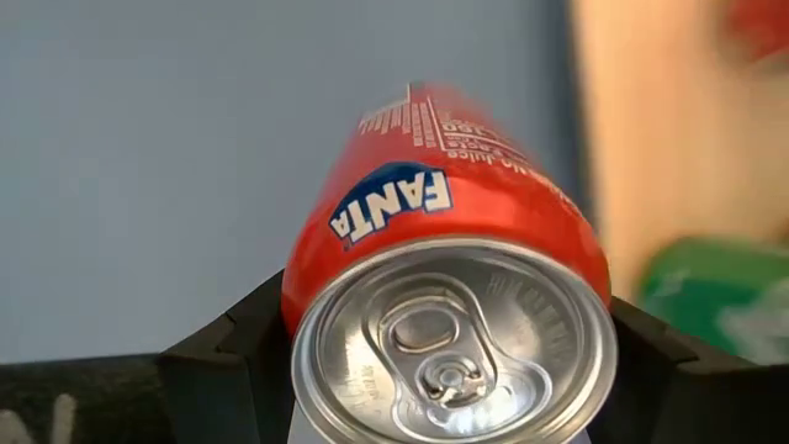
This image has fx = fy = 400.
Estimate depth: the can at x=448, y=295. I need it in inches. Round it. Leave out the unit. 3
